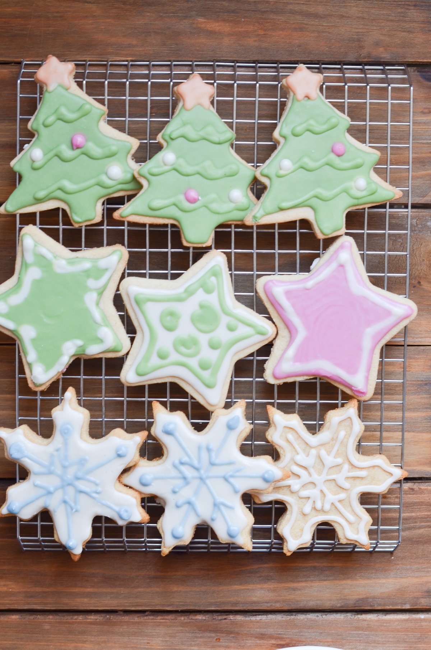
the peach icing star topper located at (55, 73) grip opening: 2.3 cm
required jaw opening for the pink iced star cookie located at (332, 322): 7.9 cm
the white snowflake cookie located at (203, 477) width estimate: 8.9 cm
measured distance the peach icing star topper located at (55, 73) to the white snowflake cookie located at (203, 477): 24.3 cm
